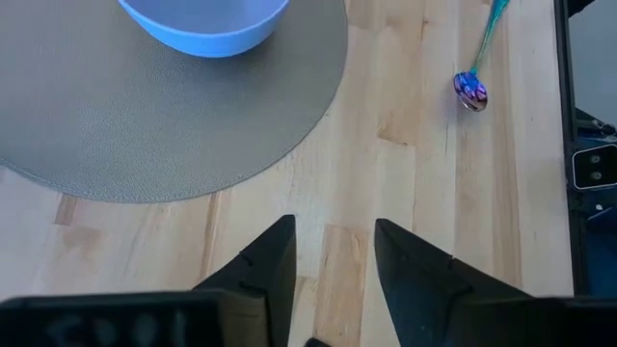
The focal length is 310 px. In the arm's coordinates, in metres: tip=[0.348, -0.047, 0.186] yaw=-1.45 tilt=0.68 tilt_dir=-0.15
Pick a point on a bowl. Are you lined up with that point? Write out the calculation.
Bowl: at (238, 17)
Spot straight below the gripper: (281, 256)
Gap right in the image: about -0.051 m
Gap up in the image: about 0.220 m
Image right, in the arm's axes = (cos(yaw), sin(yaw)) = (cos(-1.45), sin(-1.45)) = (0.121, -0.993)
Image up, in the arm's axes = (-sin(yaw), cos(yaw)) = (0.993, 0.121)
Move = gap right * image right + gap up * image up = -0.051 * (0.121, -0.993) + 0.220 * (0.993, 0.121) = (0.212, 0.077) m
Target = tip + move = (0.348, -0.047) + (0.212, 0.077) = (0.560, 0.030) m
Length of the move = sqrt(0.212^2 + 0.077^2) = 0.226 m
Lined up (within 0.02 m)? 0.226 >= 0.02, so no
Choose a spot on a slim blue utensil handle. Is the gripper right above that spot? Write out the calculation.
Slim blue utensil handle: at (496, 17)
Spot straight below the gripper: (281, 256)
Gap right in the image: about 0.253 m
Gap up in the image: about 0.285 m
Image right, in the arm's axes = (cos(yaw), sin(yaw)) = (cos(-1.45), sin(-1.45)) = (0.121, -0.993)
Image up, in the arm's axes = (-sin(yaw), cos(yaw)) = (0.993, 0.121)
Move = gap right * image right + gap up * image up = 0.253 * (0.121, -0.993) + 0.285 * (0.993, 0.121) = (0.314, -0.217) m
Target = tip + move = (0.348, -0.047) + (0.314, -0.217) = (0.662, -0.264) m
Length of the move = sqrt(0.314^2 + (-0.217)^2) = 0.382 m
Lined up (within 0.02 m)? 0.382 >= 0.02, so no
